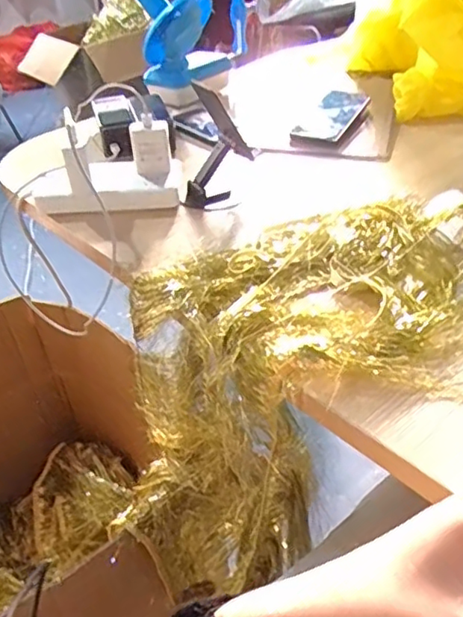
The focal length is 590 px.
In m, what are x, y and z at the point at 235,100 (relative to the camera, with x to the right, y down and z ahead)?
(0.007, -0.376, 1.087)

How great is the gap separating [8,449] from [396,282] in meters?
0.831

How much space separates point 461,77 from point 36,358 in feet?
2.793

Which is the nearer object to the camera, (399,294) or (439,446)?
(439,446)

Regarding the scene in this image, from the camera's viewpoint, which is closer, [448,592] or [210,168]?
[448,592]

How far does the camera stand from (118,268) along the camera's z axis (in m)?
0.644

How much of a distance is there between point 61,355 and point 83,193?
18.51 inches

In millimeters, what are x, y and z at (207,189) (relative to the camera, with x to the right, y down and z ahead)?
(-31, -151, 754)

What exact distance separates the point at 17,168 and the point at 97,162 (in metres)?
0.174

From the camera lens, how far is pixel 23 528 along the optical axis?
109.2 centimetres

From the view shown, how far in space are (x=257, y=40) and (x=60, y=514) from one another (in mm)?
2233

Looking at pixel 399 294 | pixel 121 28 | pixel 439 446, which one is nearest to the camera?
pixel 439 446

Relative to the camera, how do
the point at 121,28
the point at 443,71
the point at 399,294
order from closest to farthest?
the point at 399,294 < the point at 443,71 < the point at 121,28

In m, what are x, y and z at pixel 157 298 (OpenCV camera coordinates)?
(-0.075, -0.010, 0.599)

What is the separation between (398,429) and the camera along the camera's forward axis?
457mm

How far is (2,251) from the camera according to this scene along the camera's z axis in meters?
1.938

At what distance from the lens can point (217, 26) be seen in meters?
2.566

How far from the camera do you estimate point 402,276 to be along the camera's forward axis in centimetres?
59.3

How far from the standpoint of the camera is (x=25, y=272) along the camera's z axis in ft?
6.270

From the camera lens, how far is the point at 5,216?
1.962 meters

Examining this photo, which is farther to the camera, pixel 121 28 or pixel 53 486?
pixel 121 28

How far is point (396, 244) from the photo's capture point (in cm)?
61.5

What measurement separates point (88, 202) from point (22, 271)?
4.255 ft
